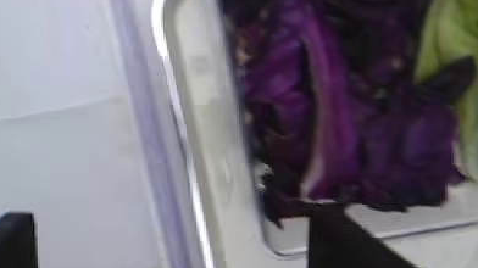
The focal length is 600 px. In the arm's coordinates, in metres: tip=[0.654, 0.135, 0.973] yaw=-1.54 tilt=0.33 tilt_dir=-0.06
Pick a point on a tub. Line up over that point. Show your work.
Tub: at (412, 216)
Going straight down, the gripper lands at: (156, 152)
Error right in the picture: about 0.131 m
Error up in the picture: about -0.033 m
Picture right, in the arm's axes = (cos(yaw), sin(yaw)) = (cos(-1.54), sin(-1.54)) = (0.031, -1.000)
Picture up, in the arm's axes = (-sin(yaw), cos(yaw)) = (1.000, 0.031)
Move = error right * picture right + error up * picture up = 0.131 * (0.031, -1.000) + (-0.033) * (1.000, 0.031) = (-0.029, -0.132) m
Goal = tip + move = (0.654, 0.135) + (-0.029, -0.132) = (0.625, 0.003) m
Distance to move = sqrt((-0.029)^2 + (-0.132)^2) = 0.135 m
Lined up before moving (within 0.02 m)? 0.135 >= 0.02, so no
